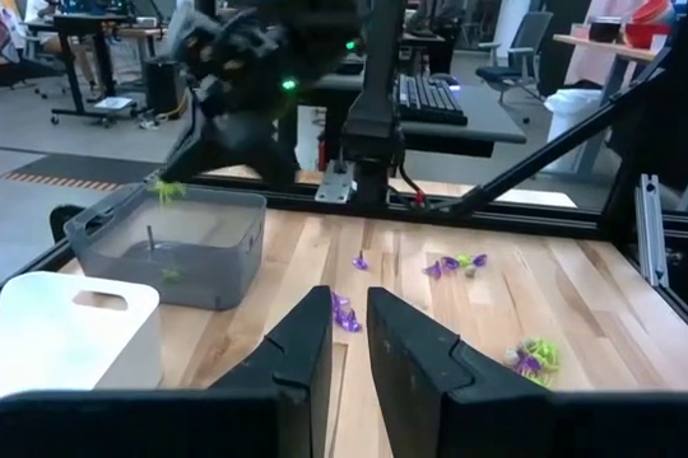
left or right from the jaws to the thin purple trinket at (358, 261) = right
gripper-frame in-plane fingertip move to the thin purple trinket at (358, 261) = right: 4.7 cm; down: 16.2 cm
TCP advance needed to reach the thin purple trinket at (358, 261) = 39.4 cm
